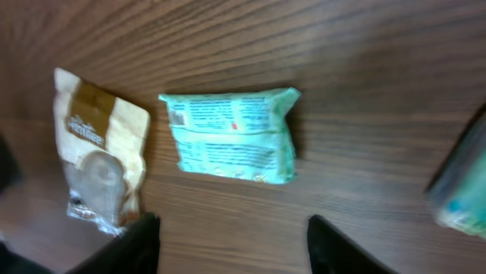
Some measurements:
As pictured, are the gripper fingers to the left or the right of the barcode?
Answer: Right
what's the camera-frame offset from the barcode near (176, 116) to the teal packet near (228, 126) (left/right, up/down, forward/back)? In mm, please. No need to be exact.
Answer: Right 47 millimeters, then down 9 millimeters, then back 25 millimeters
